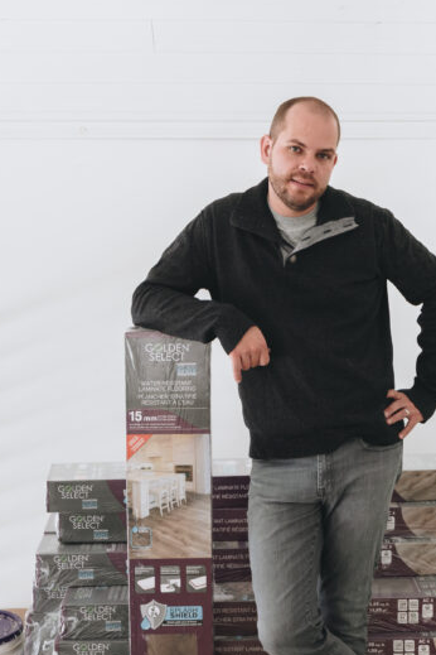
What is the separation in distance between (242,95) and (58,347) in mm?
1000

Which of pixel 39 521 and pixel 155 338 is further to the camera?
pixel 39 521

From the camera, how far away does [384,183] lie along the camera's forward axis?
9.70 ft

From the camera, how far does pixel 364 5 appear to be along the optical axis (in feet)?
8.42

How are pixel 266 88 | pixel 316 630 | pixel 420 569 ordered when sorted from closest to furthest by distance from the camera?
pixel 316 630, pixel 420 569, pixel 266 88

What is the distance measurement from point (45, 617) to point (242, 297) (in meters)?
0.96

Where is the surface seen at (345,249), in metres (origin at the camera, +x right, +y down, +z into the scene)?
(0.28, -0.17, 2.01)

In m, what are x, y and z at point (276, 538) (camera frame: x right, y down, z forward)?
(0.13, 0.45, 2.03)

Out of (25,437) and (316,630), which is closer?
(316,630)

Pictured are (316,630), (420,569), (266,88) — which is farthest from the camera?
(266,88)

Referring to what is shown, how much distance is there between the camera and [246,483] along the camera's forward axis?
234cm

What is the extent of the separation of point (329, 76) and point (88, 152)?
80 cm

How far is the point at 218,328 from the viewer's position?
1954mm

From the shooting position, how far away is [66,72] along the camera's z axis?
2794 millimetres

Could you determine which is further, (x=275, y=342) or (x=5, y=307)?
(x=5, y=307)

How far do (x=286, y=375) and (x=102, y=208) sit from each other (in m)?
1.24

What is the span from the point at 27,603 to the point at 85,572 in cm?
99

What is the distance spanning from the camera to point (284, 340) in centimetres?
201

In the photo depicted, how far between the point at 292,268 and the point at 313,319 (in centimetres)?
12

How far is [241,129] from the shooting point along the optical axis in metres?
2.93

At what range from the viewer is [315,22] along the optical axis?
8.60 feet

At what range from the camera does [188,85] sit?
2.81 metres

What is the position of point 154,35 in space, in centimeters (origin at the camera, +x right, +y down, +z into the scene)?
(-18, -83, 267)
